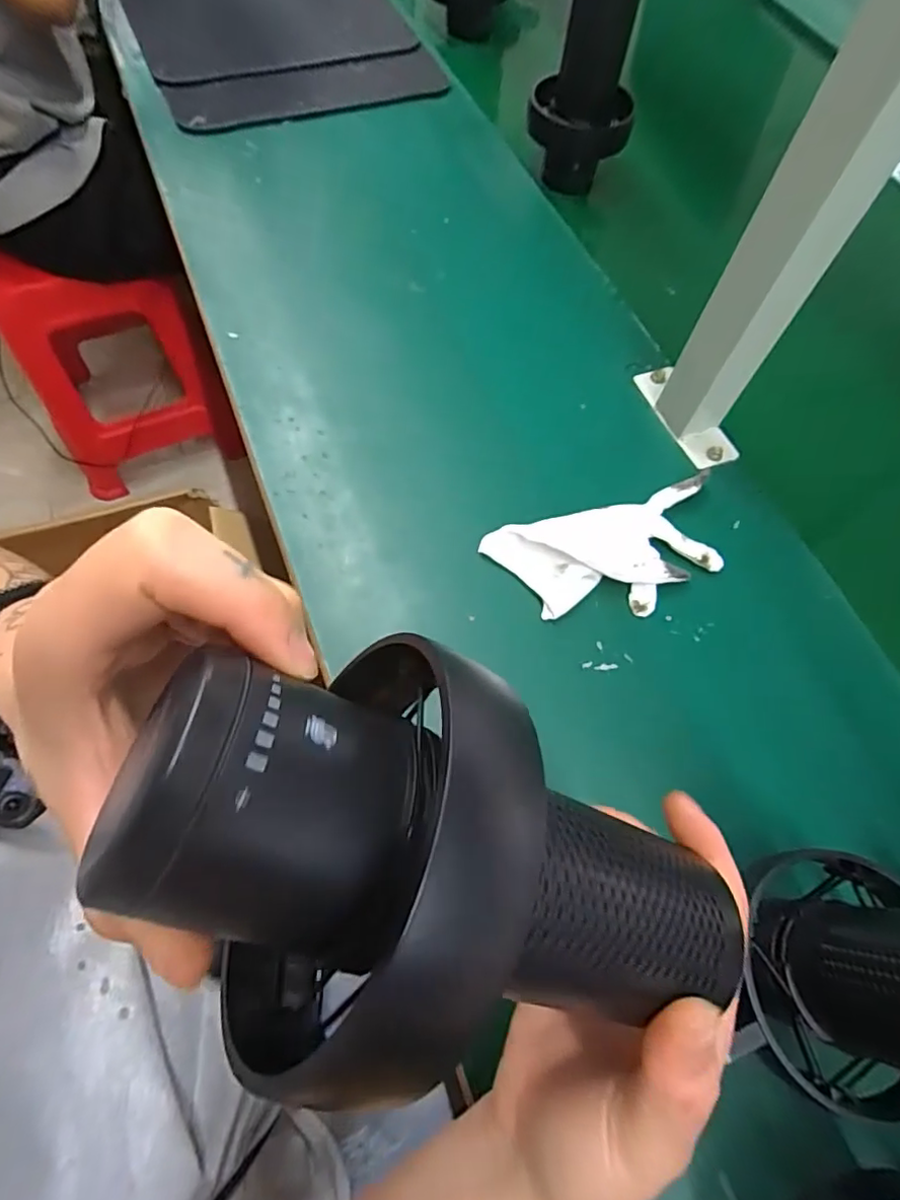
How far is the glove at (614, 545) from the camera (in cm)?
39.6
